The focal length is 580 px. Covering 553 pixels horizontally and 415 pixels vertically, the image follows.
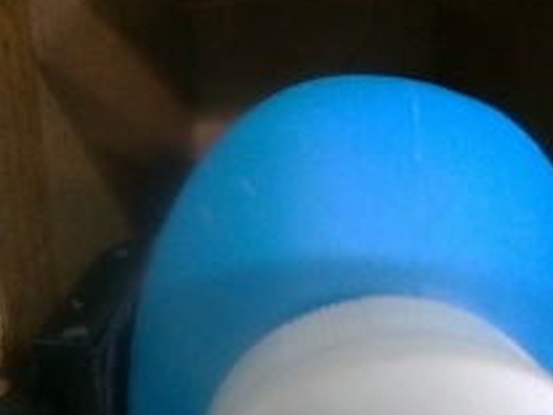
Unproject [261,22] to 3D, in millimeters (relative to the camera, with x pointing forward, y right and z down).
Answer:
(216, -6, -68)

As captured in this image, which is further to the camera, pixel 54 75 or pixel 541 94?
pixel 541 94

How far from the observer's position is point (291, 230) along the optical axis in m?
0.07

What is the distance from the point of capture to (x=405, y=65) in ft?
0.71

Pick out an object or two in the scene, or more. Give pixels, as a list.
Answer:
- blue bottle (368,307)

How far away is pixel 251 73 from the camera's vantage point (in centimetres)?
22.0

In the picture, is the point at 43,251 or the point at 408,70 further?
the point at 408,70

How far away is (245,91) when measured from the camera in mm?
221

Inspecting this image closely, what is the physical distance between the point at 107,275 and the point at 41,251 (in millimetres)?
12

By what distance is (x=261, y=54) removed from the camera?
21.8 cm

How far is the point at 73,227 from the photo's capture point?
0.08 m

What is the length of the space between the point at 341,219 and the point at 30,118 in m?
0.04

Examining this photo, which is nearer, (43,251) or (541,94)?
(43,251)

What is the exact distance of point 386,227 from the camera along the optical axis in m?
0.07

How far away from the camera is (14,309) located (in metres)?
0.07

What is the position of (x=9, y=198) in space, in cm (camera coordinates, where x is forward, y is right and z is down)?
(6.6, -3.1, -0.1)

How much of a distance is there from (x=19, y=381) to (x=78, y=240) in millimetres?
27

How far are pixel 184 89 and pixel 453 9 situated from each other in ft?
0.30
